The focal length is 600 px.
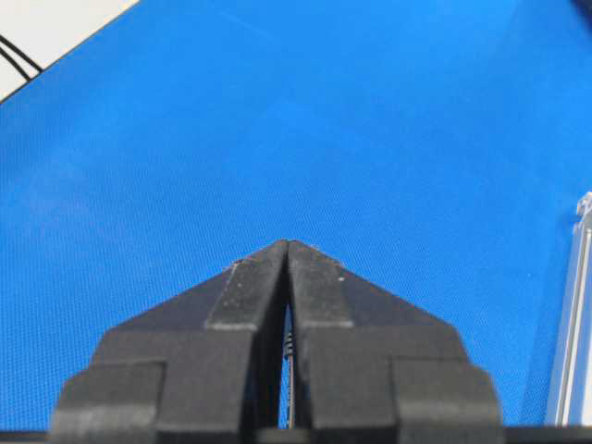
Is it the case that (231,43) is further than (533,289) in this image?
Yes

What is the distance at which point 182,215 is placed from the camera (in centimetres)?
27.4

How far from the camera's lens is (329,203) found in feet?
0.983

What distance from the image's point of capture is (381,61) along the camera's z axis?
0.383 meters

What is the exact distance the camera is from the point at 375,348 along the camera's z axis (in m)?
0.084

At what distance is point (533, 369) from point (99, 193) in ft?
0.684

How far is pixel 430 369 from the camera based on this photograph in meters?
0.080

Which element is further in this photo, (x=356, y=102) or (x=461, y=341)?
(x=356, y=102)

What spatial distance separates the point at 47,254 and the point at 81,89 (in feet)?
0.344

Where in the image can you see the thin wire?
(288,356)

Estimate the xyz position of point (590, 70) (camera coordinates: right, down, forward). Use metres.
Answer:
(0.216, -0.116, 0.435)

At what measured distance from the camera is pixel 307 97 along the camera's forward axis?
346 mm

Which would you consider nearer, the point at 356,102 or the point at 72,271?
the point at 72,271

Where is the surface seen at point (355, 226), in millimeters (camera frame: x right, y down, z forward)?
(31, -2, 294)

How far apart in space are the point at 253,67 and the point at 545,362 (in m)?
0.221

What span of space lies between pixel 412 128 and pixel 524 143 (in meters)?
0.073

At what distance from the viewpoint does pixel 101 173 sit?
27.9 cm

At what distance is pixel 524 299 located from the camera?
11.39 inches
